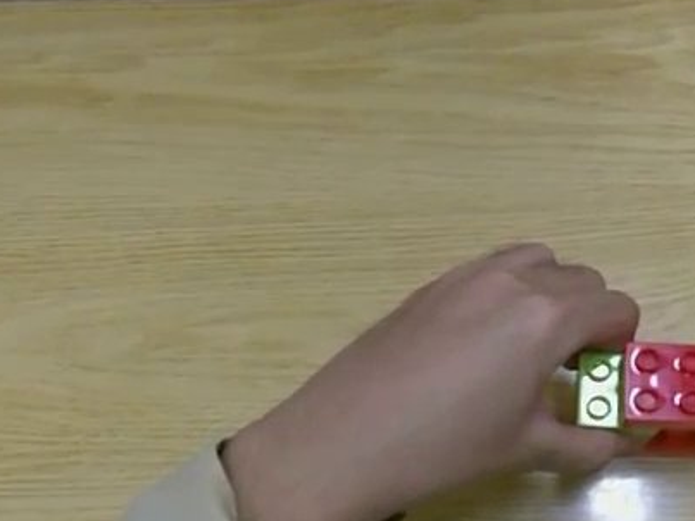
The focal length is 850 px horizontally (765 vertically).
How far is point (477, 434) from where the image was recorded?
261 mm

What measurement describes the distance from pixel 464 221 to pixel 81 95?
0.23 meters

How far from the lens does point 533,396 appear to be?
0.873 feet

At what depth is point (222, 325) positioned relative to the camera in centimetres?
45.8

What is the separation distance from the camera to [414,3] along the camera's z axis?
1.679 feet

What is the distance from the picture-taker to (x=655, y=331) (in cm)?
40.7

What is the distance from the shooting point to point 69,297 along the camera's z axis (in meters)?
0.48

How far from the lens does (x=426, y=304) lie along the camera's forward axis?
28.3cm

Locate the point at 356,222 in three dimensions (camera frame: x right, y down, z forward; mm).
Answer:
(6, -22, 463)

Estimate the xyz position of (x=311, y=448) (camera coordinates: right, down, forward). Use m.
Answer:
(-0.010, 0.062, 0.259)

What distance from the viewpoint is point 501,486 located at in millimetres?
389

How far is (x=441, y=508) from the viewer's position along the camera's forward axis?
39.0 centimetres

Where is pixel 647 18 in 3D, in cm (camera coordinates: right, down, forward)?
(17.2, -15.8, 47.7)
